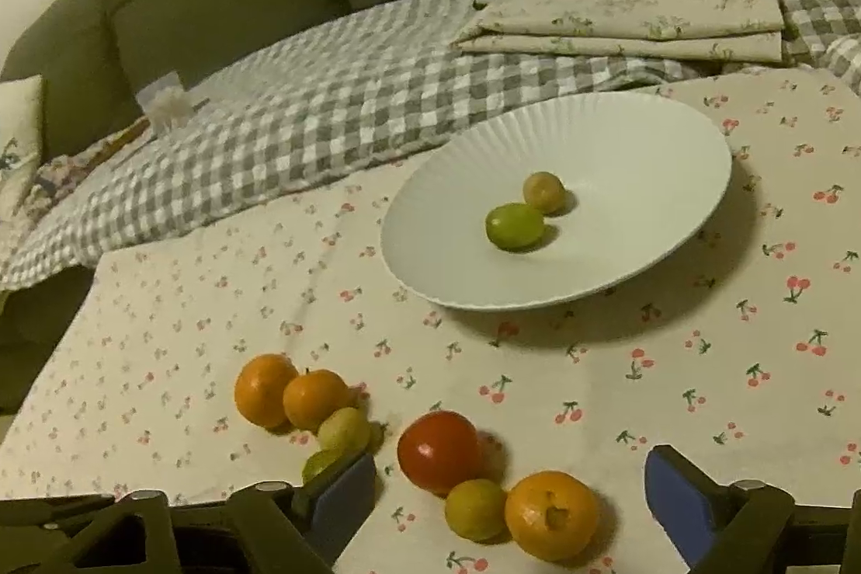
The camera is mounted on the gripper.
Q: If you rotated this photo by 180 degrees, would the green fruit at [513, 227] be the higher of the two, compared with the red tomato at [440, 448]?
A: no
Q: If the camera pans left, will the white plate at [647, 165] drift toward the middle of the frame?
A: no
Q: Would the white plate at [647, 165] have to move leftward in the picture to reach its centre?
A: yes
